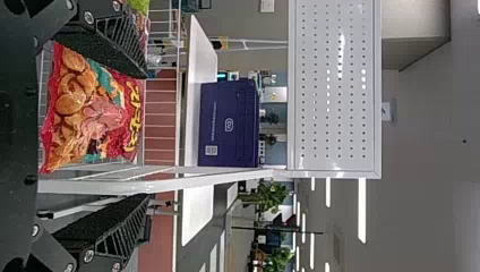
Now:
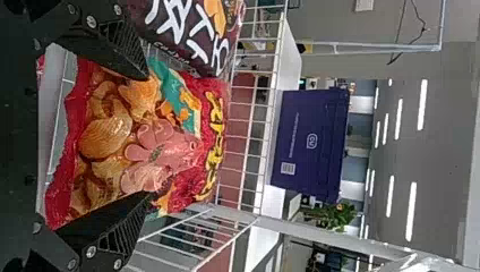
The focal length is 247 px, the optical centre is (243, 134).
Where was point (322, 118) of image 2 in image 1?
[235, 105]
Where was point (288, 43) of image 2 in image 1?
[201, 42]
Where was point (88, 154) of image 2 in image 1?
[62, 112]
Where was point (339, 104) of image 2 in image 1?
[248, 92]
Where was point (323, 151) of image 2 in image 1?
[239, 132]
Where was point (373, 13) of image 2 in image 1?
[274, 14]
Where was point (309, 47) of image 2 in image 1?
[225, 43]
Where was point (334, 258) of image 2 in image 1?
[273, 237]
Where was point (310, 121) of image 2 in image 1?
[226, 108]
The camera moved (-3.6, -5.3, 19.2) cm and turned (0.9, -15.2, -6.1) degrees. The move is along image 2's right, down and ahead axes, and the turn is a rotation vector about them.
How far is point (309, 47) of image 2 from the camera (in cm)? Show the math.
Same point in image 1: (225, 43)
Lens distortion: small
Corrected for the turn = (225, 43) rotated by (-0.9, 15.2, 6.1) degrees = (301, 48)
Shift in x = 301 − 309 = -8 px, too small to triangulate
Estimated depth ≈ 198.9 cm
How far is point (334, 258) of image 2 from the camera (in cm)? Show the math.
Same point in image 1: (273, 237)
Lens distortion: small
Corrected for the turn = (273, 237) rotated by (-0.9, 15.2, 6.1) degrees = (331, 255)
Shift in x = 331 − 334 = -3 px, too small to triangulate
Estimated depth ≈ 699.1 cm
